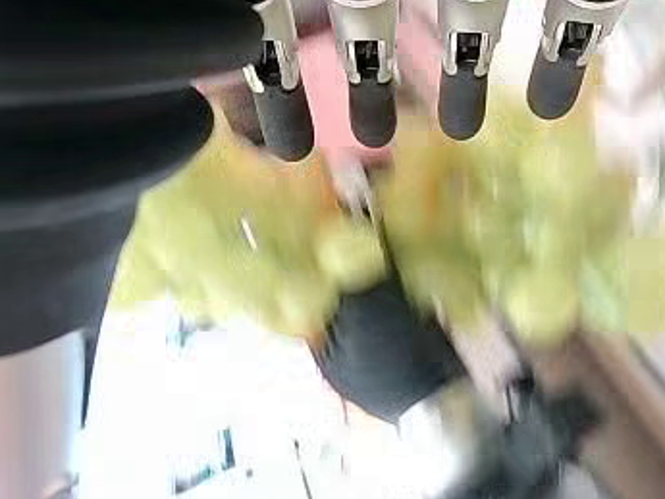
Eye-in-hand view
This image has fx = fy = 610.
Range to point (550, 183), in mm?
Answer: about 179mm
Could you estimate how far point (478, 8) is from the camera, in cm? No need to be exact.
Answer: about 13cm
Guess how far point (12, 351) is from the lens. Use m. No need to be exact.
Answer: about 0.07m
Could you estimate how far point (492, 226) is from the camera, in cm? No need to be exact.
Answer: about 20cm
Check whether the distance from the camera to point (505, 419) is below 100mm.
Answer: no
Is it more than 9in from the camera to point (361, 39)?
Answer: no
